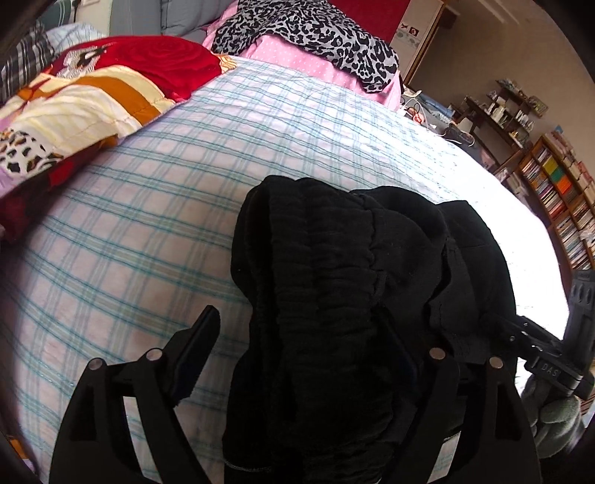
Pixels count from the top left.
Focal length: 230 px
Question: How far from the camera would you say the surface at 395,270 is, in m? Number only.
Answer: 0.118

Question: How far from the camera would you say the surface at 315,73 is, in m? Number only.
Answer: 0.611

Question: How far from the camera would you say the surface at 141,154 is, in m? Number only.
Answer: 0.175

